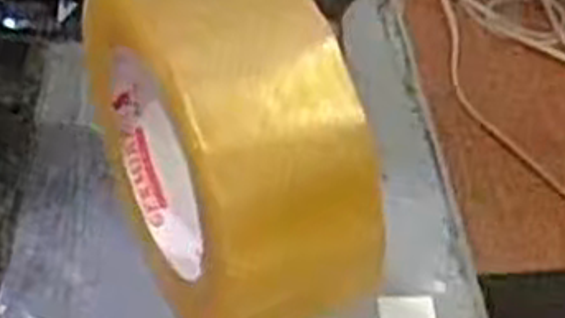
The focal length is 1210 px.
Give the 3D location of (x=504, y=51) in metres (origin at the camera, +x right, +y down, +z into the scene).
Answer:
(0.311, -0.150, 1.668)

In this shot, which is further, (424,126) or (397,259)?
(424,126)

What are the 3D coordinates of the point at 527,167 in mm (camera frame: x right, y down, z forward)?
(309, 11, 1505)

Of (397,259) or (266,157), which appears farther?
(397,259)

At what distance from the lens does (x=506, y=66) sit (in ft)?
5.391

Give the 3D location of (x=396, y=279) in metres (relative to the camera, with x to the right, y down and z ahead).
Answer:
(0.042, 0.044, 0.446)

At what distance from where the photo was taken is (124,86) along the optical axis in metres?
0.413

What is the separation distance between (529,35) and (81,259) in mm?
1333

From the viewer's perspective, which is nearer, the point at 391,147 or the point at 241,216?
the point at 241,216

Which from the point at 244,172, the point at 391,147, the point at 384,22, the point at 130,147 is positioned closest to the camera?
the point at 244,172

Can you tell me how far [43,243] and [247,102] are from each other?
14.4cm

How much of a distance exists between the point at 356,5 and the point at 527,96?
1.065 meters

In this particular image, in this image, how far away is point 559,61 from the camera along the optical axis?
166.7cm

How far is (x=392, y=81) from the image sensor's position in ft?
1.726

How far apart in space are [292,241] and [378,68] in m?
0.193

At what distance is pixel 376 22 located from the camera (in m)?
0.560

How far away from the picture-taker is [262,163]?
1.107 feet

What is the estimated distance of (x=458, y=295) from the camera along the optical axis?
0.441 meters

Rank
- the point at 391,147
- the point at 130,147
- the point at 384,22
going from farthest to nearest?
the point at 384,22 → the point at 391,147 → the point at 130,147

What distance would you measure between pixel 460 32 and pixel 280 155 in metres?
1.371

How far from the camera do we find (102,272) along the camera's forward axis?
447 mm

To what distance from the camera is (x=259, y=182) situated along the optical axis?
13.37 inches

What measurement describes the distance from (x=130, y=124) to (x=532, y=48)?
132.1 centimetres
